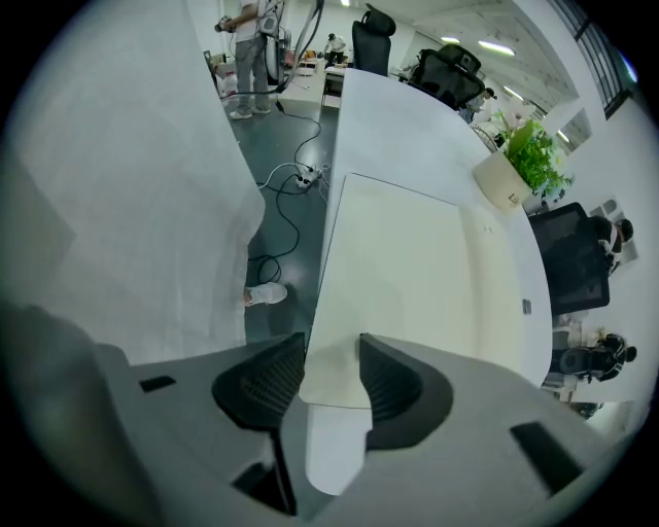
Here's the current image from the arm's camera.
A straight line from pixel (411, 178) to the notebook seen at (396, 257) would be 5 in long.
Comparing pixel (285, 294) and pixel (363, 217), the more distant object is pixel (285, 294).
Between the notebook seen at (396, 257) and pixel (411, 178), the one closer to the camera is the notebook seen at (396, 257).
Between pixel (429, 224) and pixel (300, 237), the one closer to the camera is pixel (429, 224).
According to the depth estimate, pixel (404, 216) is 6 in from the camera.
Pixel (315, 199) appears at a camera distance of 41 in.
